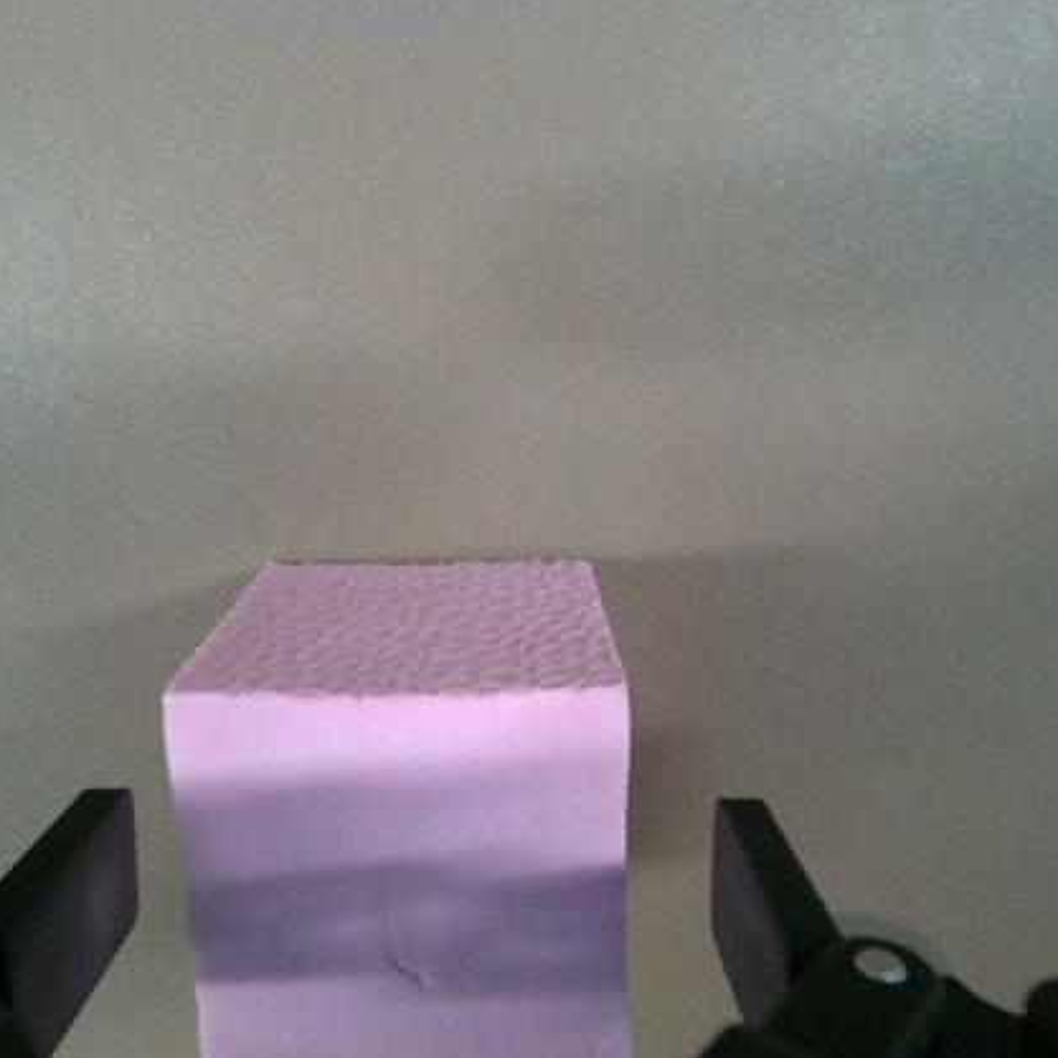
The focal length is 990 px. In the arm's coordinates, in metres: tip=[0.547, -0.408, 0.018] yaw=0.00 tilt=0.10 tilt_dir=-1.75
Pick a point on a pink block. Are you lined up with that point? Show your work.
Pink block: at (397, 742)
Going straight down, the gripper lands at: (425, 847)
Error right in the image ≈ 0.000 m
Error up in the image ≈ 0.037 m
Image right, in the arm's axes = (cos(yaw), sin(yaw)) = (cos(0.00), sin(0.00)) = (1.000, 0.000)
Image up, in the arm's axes = (-sin(yaw), cos(yaw)) = (0.000, 1.000)
Move = error right × image right + error up × image up = 0.000 × (1.000, 0.000) + 0.037 × (0.000, 1.000) = (0.000, 0.037) m
New position = tip + move = (0.547, -0.408) + (0.000, 0.037) = (0.547, -0.371) m
Distance to move = √(0.000² + 0.037²) = 0.037 m
Lined up (within 0.02 m)? 0.037 ≥ 0.02, so no
